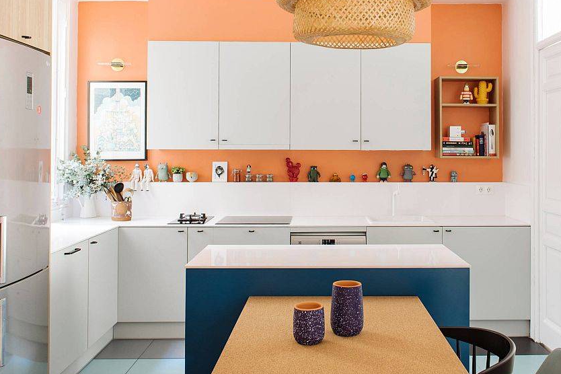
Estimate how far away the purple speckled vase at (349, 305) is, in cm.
190.7
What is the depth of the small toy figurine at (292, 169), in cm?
484.8
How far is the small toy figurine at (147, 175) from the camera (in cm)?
477.7
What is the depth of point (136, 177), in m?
4.78
